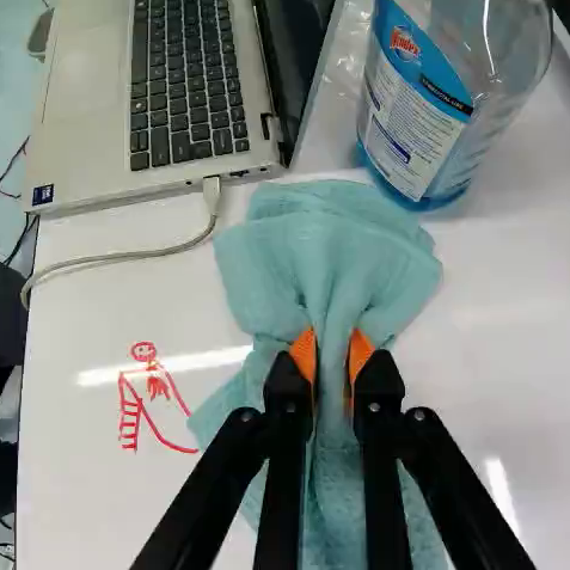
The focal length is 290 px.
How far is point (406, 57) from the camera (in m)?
0.148
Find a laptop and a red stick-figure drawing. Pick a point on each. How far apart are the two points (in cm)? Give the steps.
Laptop: at (172, 92), depth ≈ 26.2 cm
Red stick-figure drawing: at (159, 384), depth ≈ 20.6 cm
Difference in the image plane ≈ 25.4 cm
Depth difference = 26.2 − 20.6 = 5.6 cm
Straight-line distance = √(difference in the image plane² + depth difference²) = √(25.4² + 5.6²) = 26.0 cm
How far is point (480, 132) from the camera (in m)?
0.159
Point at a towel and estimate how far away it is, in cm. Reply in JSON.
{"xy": [326, 256], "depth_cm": 18.1}
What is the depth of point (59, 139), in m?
0.251
